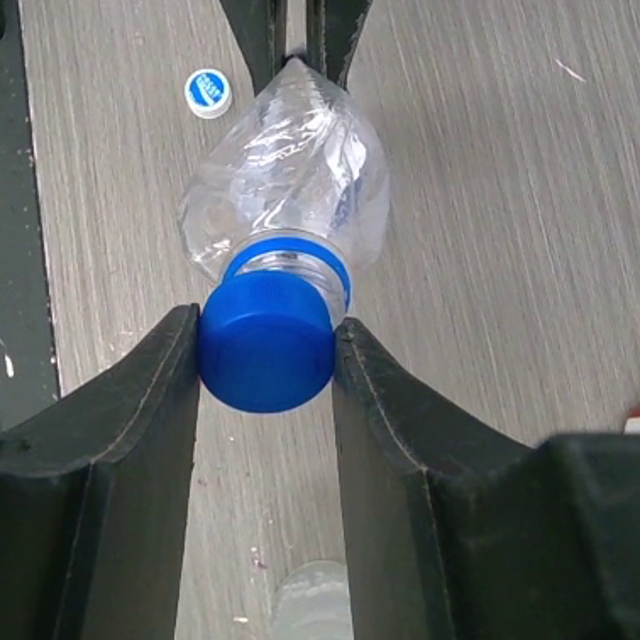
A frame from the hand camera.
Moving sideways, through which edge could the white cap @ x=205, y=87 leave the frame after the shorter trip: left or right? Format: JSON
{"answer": "left"}
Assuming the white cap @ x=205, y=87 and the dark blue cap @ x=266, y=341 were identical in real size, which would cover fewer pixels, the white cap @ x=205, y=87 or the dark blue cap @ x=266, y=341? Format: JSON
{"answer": "the white cap"}
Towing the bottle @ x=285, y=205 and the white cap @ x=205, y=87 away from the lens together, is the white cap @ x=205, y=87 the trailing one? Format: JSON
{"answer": "no"}
